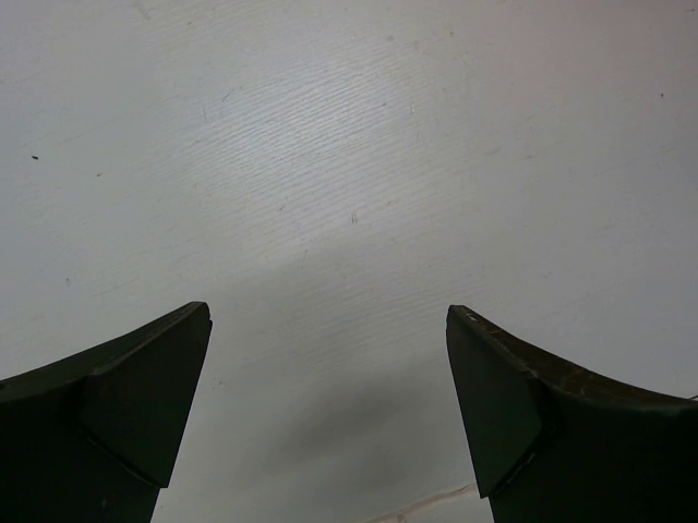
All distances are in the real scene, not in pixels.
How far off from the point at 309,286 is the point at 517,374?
0.675 feet

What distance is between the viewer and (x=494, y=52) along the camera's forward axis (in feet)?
0.920

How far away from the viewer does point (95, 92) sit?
0.916 feet

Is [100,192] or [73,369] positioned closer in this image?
[73,369]

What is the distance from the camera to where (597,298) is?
28.8cm

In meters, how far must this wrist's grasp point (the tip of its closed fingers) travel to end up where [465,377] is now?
0.051

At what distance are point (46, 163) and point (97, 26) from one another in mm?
96

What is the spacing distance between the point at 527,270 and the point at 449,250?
5.4cm

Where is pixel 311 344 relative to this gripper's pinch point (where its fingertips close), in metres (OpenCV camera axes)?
(-0.014, 0.036, 0.138)

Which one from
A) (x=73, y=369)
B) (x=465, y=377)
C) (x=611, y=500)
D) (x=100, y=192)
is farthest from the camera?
(x=100, y=192)

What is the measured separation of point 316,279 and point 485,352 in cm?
18.5

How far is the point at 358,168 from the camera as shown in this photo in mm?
283

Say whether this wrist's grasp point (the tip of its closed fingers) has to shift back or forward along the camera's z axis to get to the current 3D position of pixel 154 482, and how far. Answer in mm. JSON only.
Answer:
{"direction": "back", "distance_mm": 41}

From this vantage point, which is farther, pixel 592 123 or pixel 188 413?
pixel 592 123

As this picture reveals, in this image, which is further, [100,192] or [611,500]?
[100,192]

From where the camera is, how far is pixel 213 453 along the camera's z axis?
0.291m

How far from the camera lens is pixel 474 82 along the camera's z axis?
11.07 inches

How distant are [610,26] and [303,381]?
1.025 feet

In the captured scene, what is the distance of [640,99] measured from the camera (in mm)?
282

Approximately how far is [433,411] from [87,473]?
24.5 cm

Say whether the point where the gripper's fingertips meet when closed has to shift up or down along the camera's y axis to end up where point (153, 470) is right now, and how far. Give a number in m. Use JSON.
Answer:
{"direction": "down", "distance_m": 0.035}

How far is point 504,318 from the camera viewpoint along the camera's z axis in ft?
0.945

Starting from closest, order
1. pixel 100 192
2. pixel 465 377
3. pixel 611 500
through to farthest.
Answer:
pixel 611 500, pixel 465 377, pixel 100 192

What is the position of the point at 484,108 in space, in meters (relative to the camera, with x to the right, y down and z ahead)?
(0.095, -0.104, 0.282)

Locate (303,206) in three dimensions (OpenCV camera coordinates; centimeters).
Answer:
(-2.4, -3.9, 28.3)

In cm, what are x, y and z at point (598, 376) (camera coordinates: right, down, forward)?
(5.1, 2.2, 8.4)

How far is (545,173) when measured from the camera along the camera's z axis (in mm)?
284
